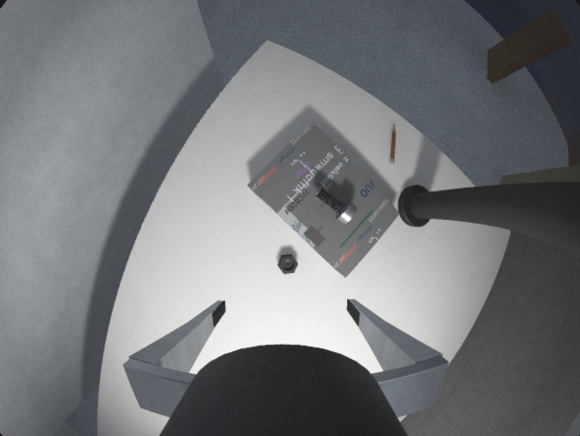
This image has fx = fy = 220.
(1) Which of the pencil at 393,146 or the bolt at 341,208 is the shorter distance from the camera?
Solution: bolt
(2) What's the distance between the nut at 291,268 and the pencil at 393,146, in mm? Leave out the unit.
Solution: 326
(3) How far from the camera would you say the book at 309,213 is, in mm? Leave out the unit.
Solution: 380
